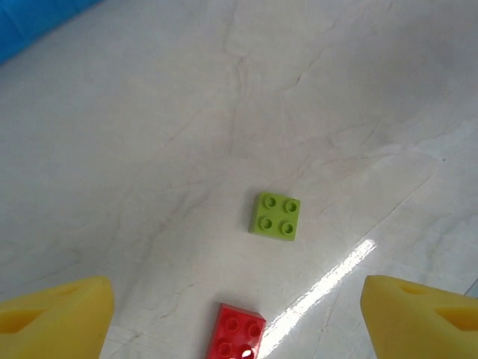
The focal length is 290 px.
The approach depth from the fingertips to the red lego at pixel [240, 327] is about 67 mm.
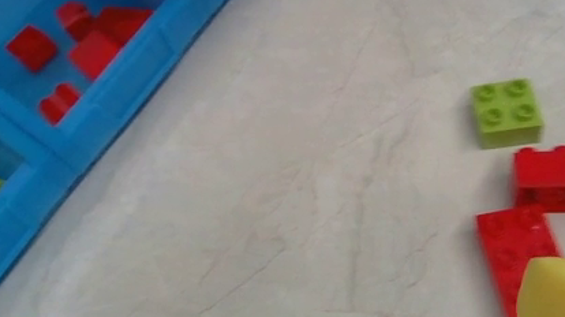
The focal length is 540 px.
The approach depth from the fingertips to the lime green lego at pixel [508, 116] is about 185 mm.
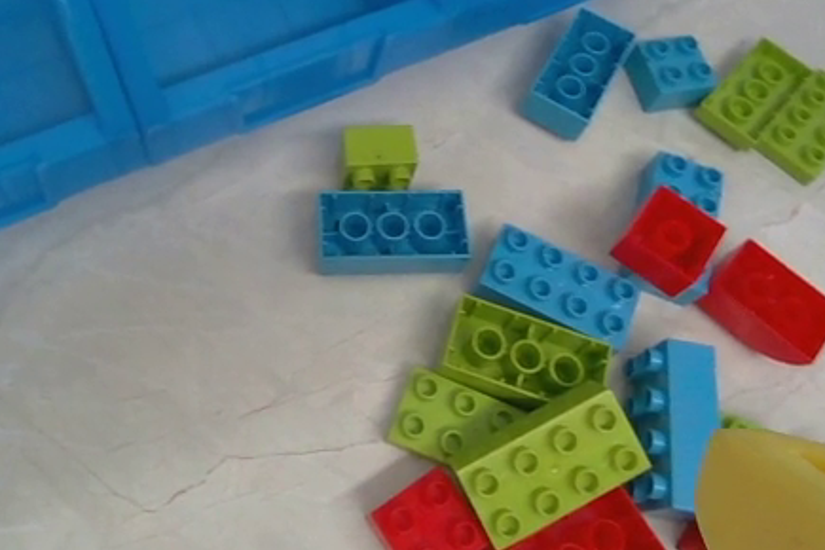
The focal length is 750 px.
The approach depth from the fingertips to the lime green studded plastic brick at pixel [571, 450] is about 127 mm.
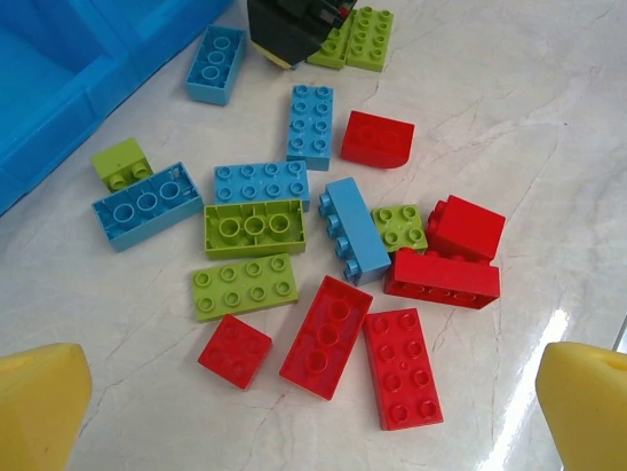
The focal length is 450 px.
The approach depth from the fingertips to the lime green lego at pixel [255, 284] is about 162 mm.
